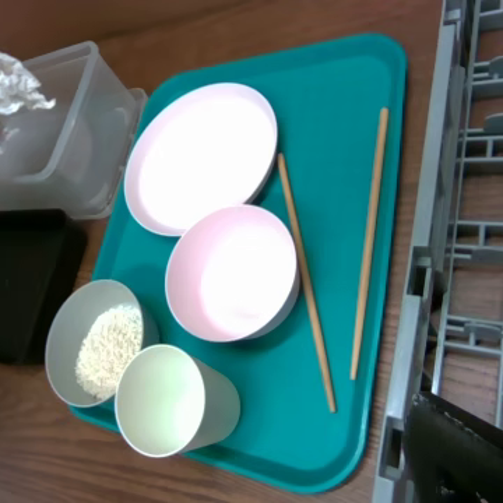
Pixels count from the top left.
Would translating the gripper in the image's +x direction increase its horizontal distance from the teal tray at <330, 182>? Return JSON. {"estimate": false}
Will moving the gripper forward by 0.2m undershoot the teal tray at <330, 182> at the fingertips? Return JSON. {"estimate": true}
